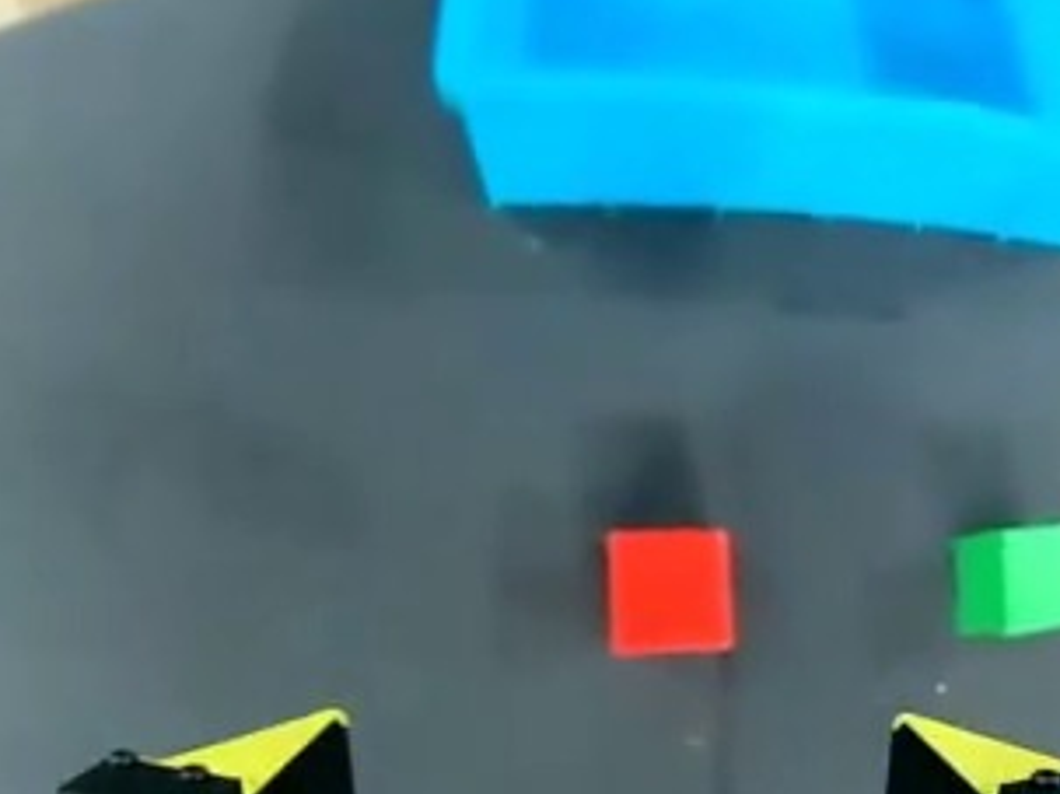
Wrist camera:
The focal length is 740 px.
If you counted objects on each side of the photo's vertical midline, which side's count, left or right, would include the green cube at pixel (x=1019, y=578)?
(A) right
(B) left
A
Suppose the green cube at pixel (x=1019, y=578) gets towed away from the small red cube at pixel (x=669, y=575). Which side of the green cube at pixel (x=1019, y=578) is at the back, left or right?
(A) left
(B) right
A
